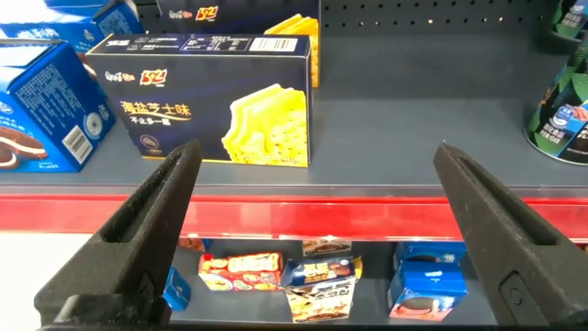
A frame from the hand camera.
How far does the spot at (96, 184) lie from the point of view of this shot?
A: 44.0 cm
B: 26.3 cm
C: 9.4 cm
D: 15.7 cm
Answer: B: 26.3 cm
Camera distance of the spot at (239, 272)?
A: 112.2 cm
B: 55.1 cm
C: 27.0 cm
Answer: B: 55.1 cm
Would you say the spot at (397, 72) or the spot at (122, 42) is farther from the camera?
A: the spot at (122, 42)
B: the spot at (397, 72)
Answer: B: the spot at (397, 72)
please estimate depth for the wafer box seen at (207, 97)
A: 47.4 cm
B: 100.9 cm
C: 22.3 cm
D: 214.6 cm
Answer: C: 22.3 cm
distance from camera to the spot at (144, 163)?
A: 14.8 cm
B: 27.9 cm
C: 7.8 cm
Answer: B: 27.9 cm
